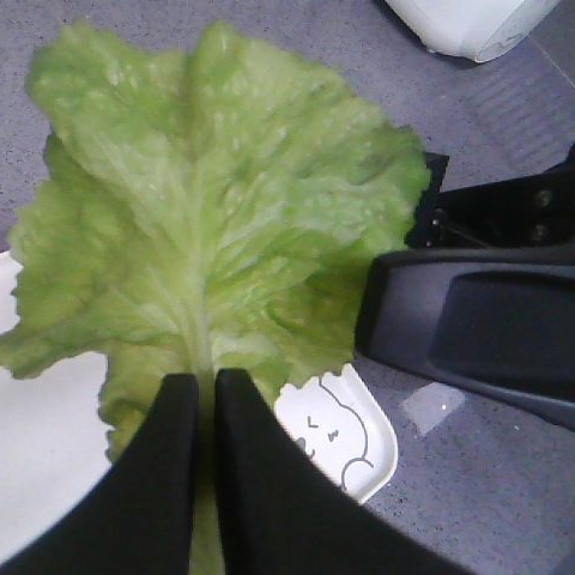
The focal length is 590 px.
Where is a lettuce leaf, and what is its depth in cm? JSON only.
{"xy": [219, 203], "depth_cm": 14.5}
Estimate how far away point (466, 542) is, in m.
0.442
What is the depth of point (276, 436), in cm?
9.0
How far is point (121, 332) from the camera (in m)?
0.138
